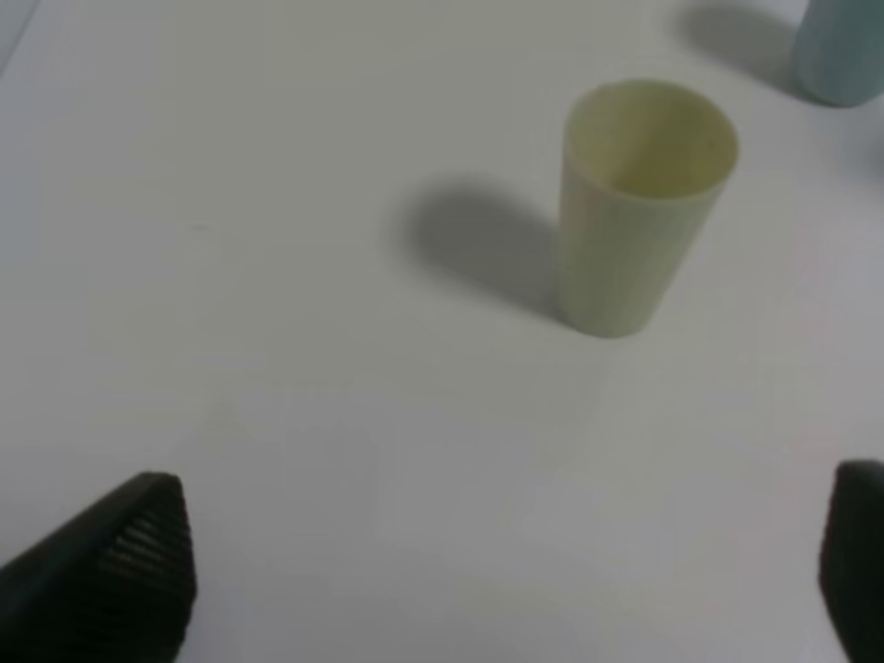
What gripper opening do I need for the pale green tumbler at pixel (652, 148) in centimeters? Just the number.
5.7
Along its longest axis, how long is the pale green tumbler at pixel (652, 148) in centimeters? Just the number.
10.7
